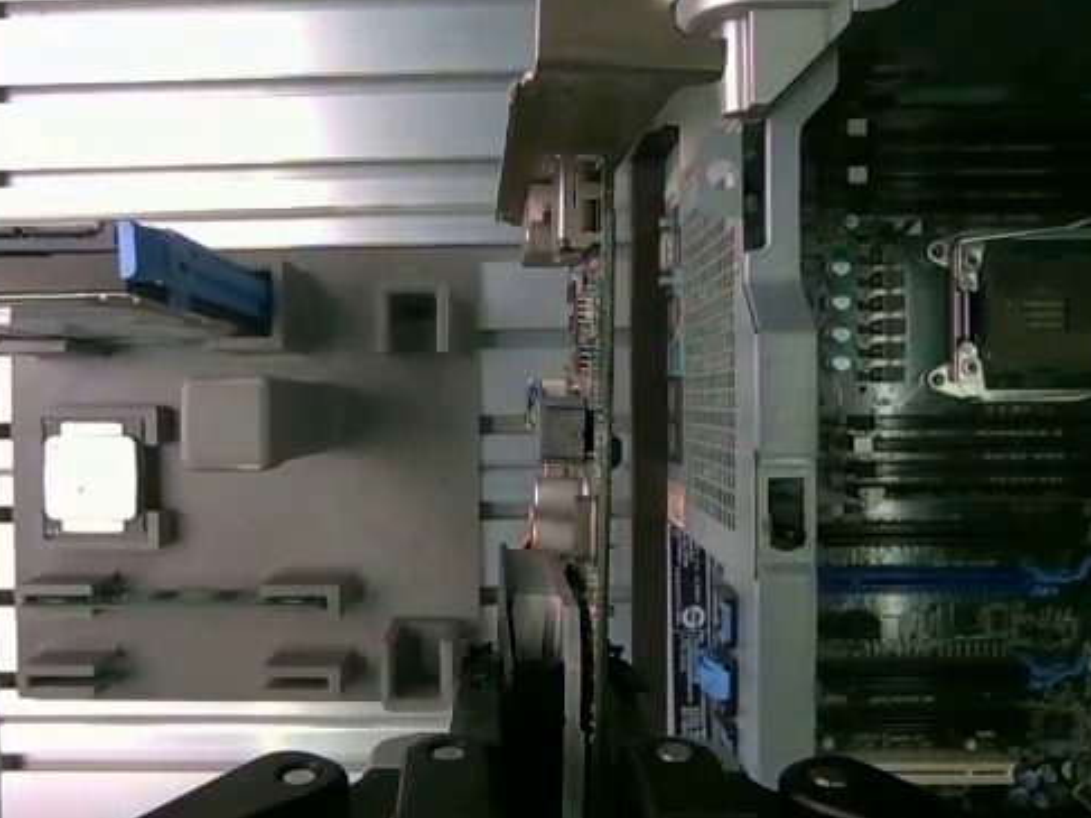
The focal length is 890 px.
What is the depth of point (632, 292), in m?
0.390
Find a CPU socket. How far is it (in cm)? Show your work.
Location: (1047, 299)
Endpoints: (1039, 228), (1041, 400)
Apparent size = √((1041 - 1039)² + (400 - 228)²) = 172 px
Physical size ≈ 7.5 cm
Distance = focal length × physical size / apparent size = 890 × 7.5 / 172 = 38.8 cm
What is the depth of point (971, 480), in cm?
38.4
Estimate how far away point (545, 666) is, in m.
0.132
